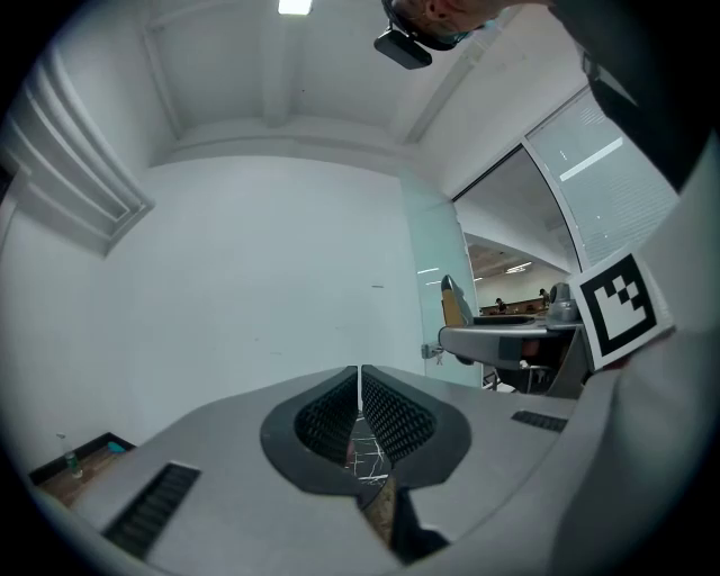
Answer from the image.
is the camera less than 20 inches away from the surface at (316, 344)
Nope
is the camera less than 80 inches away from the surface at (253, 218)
Yep
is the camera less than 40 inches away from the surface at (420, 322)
Nope
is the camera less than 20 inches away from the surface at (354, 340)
Nope
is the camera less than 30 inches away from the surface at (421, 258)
Nope
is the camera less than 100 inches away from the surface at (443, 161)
Yep
